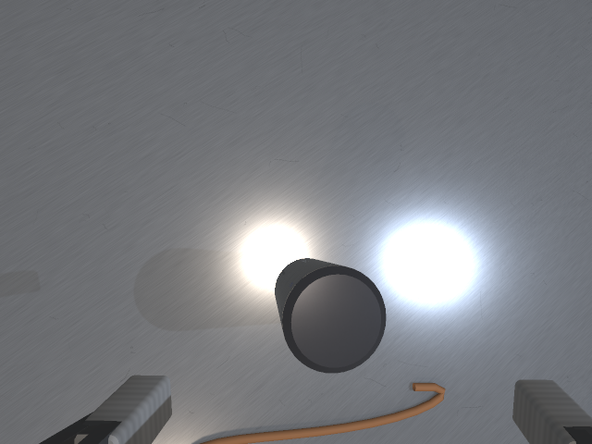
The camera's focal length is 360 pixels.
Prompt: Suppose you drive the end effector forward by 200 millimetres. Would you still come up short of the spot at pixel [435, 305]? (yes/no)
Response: Yes.

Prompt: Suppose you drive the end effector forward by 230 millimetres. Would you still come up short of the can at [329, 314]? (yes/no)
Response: No.

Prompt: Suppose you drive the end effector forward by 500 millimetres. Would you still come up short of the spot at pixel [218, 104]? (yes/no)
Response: No.

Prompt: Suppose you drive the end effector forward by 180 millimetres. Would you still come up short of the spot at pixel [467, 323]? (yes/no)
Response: Yes.

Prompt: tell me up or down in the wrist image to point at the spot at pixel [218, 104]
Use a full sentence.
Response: The gripper, to aim squarely at the spot at pixel [218, 104], must move in the image up.

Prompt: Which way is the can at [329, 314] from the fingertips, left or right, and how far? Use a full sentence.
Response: To be in line with the can at [329, 314], the fingertips should slide 6 millimetres left.

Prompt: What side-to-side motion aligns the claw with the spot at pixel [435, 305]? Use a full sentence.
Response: To be in line with the spot at pixel [435, 305], the fingertips should slide 84 millimetres right.

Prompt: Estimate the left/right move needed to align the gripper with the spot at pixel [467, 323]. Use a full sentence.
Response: The horizontal offset in the image from the tool tip to the spot at pixel [467, 323] is 115 millimetres right.

